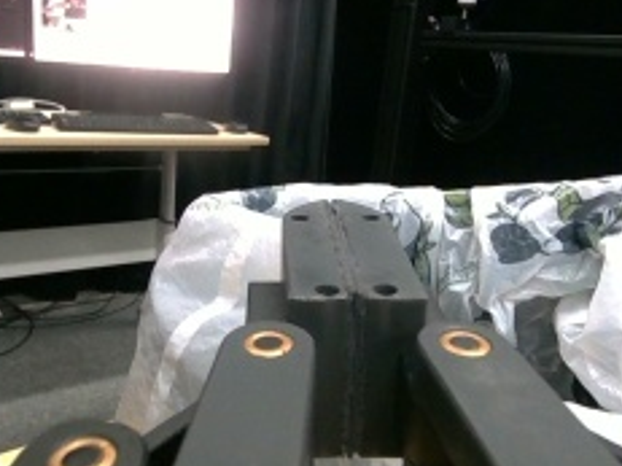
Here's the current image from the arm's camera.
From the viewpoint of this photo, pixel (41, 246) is 1748 mm away.
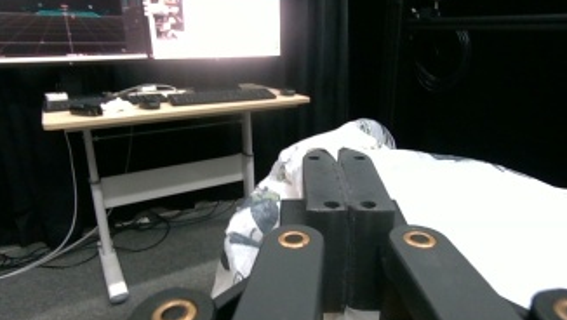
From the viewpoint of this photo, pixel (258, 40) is 1750 mm away.
